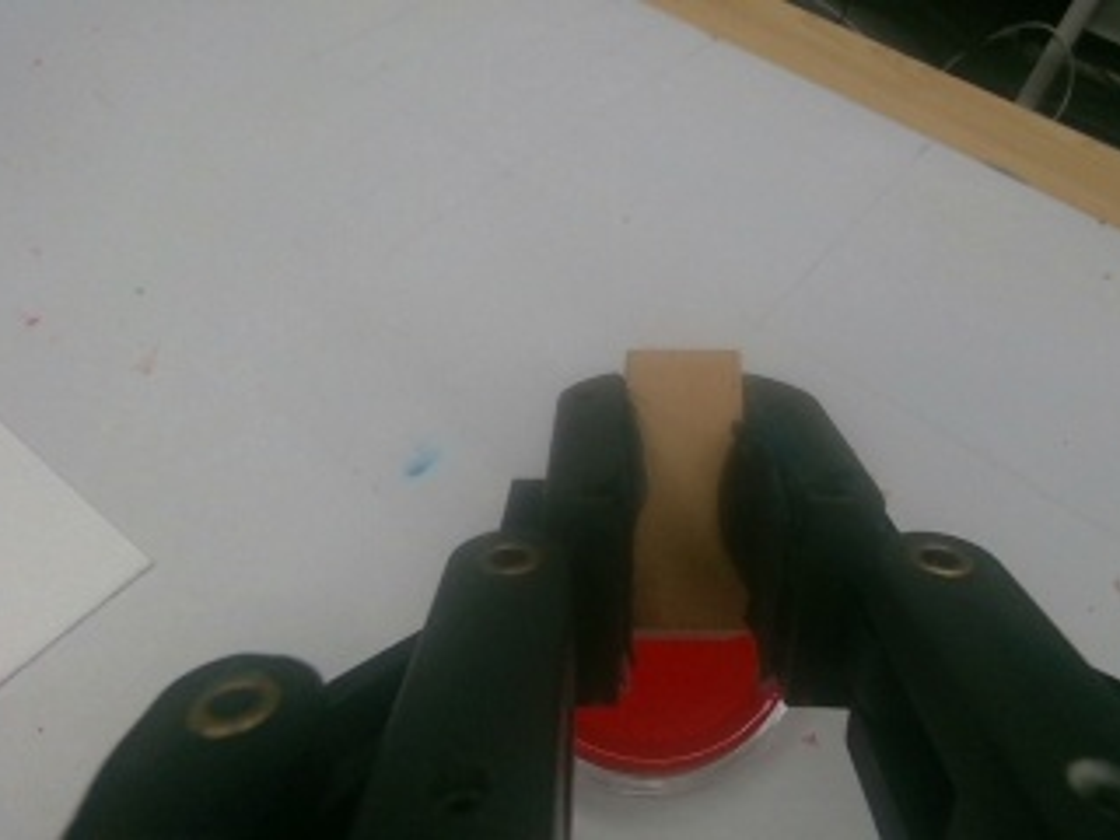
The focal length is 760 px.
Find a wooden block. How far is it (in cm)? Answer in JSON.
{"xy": [684, 379], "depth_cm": 10.4}
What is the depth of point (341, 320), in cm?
25.3
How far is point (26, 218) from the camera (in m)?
0.268
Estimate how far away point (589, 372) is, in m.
0.249
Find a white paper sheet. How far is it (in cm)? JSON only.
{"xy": [5, 558], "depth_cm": 19.7}
